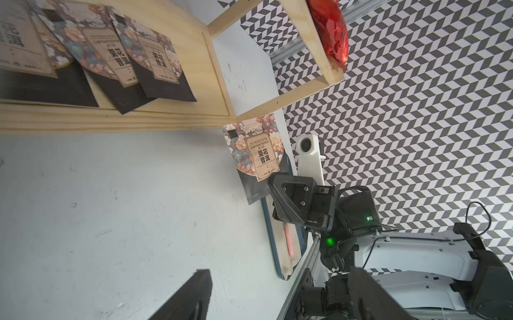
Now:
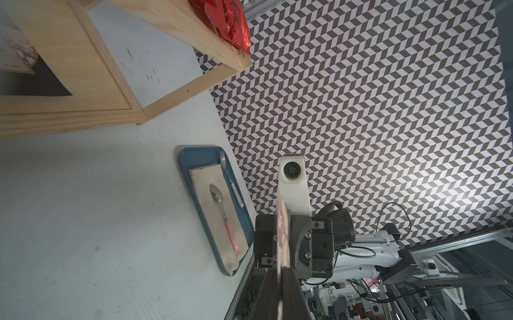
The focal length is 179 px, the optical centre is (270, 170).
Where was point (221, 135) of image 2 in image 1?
[287, 142]
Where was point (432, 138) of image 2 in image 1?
out of view
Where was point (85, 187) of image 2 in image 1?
[195, 173]
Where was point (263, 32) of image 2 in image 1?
hidden
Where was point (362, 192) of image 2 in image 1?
[440, 226]
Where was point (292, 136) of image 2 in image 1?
[358, 151]
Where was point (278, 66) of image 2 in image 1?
[352, 79]
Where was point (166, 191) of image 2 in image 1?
[242, 188]
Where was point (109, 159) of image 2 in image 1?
[210, 153]
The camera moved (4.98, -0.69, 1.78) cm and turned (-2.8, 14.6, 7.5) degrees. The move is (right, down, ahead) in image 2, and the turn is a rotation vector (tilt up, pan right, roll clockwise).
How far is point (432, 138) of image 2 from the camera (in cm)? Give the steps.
Match in image 1: out of view, so can't triangulate
Depth by eye ≈ 61.8 cm
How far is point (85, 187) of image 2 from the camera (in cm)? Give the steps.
Match in image 1: (195, 173)
Lens distortion: small
Without the rotation = (195, 173) rotated by (2.8, -14.6, -7.5) degrees = (134, 179)
Parallax in x = 134 - 85 = 49 px
Pixels from centre = 134 - 270 = -136 px
Depth = (focal length * move right - pixels from centre * move ahead) / parallax = (179 * 4.98 - (-136) * 1.78) / 49 = (891.42 - (-242.08)) / 49 = 1133.5 / 49 = 23.1 cm
